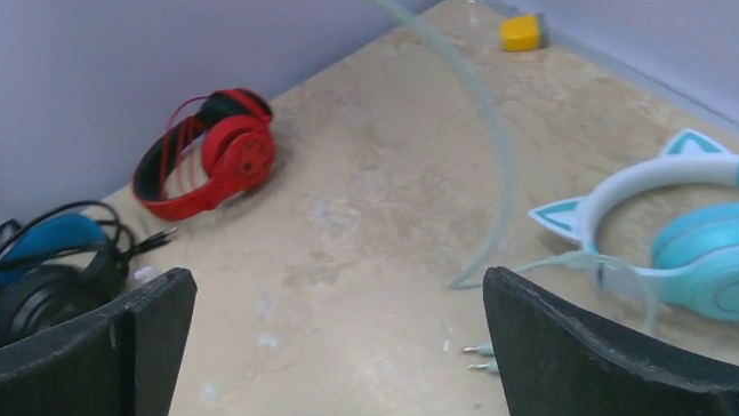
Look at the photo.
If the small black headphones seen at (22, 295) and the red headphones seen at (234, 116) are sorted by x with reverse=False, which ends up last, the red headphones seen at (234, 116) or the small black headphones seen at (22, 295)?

The red headphones

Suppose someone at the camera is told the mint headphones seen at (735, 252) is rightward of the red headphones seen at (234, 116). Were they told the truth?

Yes

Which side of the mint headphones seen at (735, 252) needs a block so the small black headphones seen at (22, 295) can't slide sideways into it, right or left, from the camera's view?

Left

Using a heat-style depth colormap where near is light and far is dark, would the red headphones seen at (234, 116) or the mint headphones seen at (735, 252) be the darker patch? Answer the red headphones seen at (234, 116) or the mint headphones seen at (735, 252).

The red headphones

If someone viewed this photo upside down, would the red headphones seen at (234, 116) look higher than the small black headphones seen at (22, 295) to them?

No

